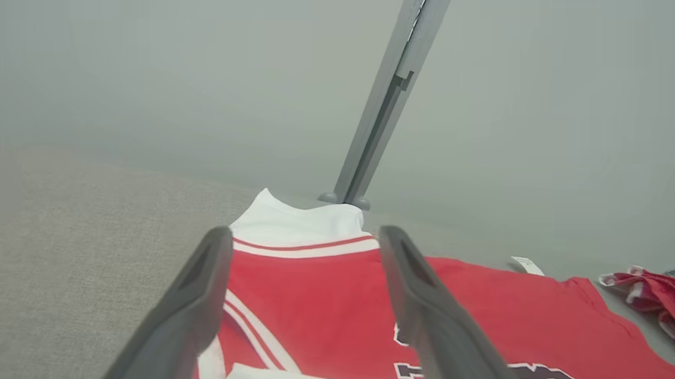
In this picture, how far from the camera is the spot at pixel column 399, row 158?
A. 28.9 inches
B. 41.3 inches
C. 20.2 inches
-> A
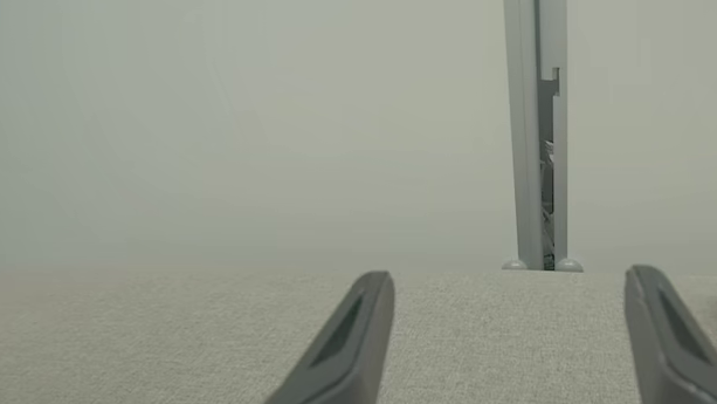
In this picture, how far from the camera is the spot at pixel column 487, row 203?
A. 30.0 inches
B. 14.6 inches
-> A
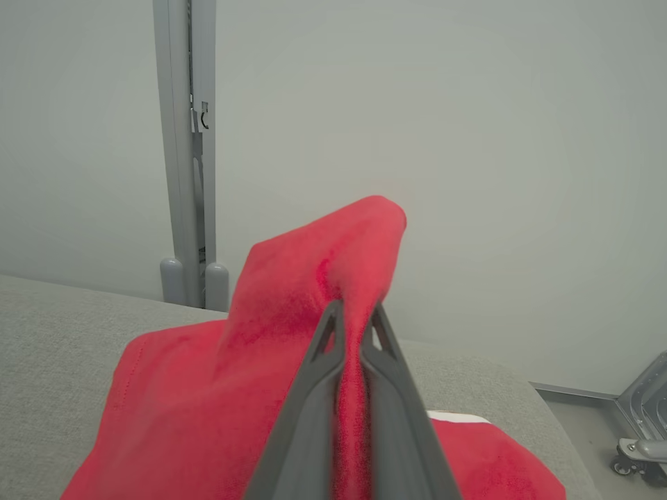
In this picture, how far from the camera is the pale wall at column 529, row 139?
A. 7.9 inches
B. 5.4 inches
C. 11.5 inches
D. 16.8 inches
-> D
